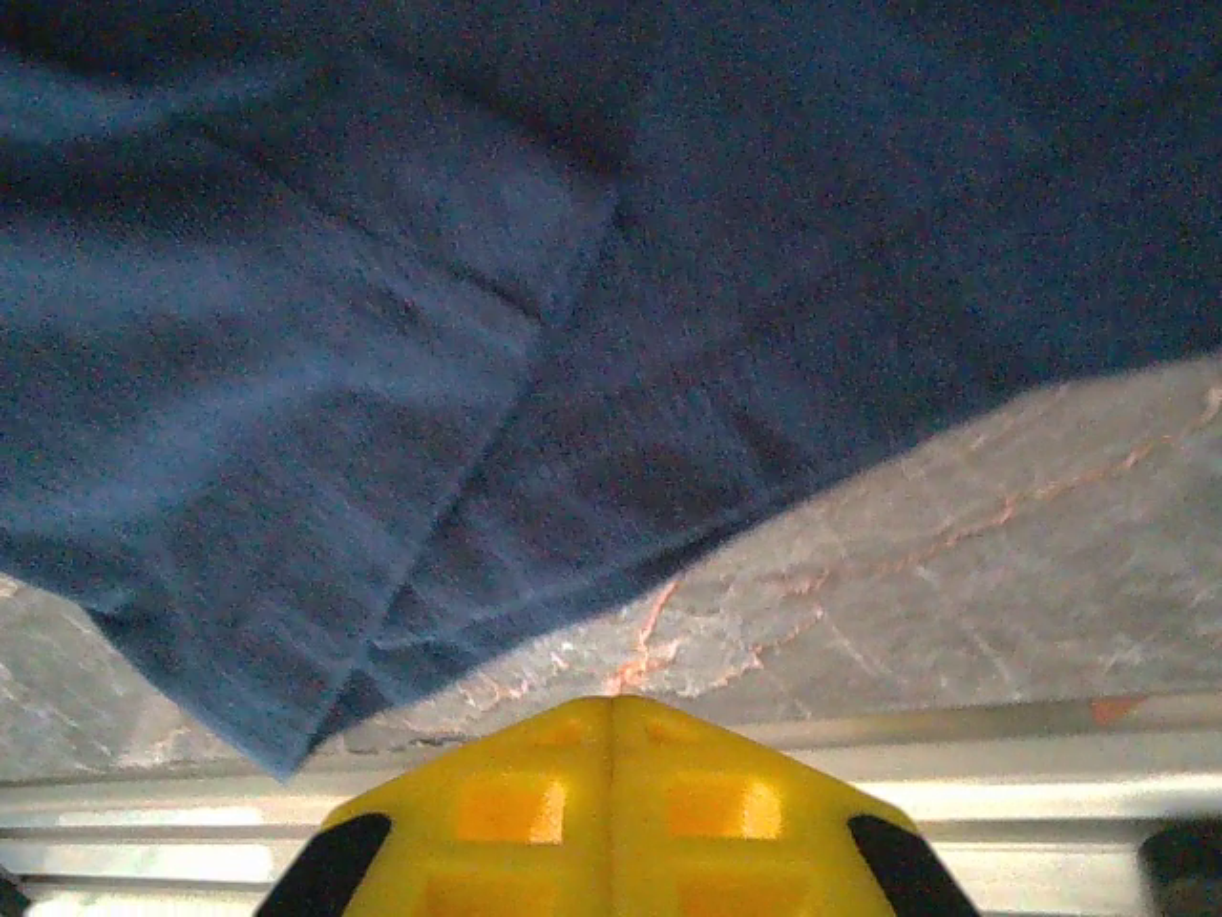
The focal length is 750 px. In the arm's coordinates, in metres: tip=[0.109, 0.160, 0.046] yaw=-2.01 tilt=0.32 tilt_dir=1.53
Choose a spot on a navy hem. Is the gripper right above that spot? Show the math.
Navy hem: at (478, 287)
Where the gripper would land: (684, 555)
Gap right in the picture ~ -0.032 m
Gap up in the picture ~ 0.042 m
Picture right, in the arm's axes = (cos(yaw), sin(yaw)) = (cos(-2.01), sin(-2.01)) = (-0.425, -0.905)
Picture up, in the arm's axes = (-sin(yaw), cos(yaw)) = (0.905, -0.425)
Move = gap right * picture right + gap up * picture up = -0.032 * (-0.425, -0.905) + 0.042 * (0.905, -0.425) = (0.052, 0.011) m
New position = tip + move = (0.109, 0.160) + (0.052, 0.011) = (0.161, 0.171) m
Length of the move = sqrt(0.052**2 + 0.011**2) = 0.053 m
Lined up (within 0.02 m)? 0.053 >= 0.02, so no
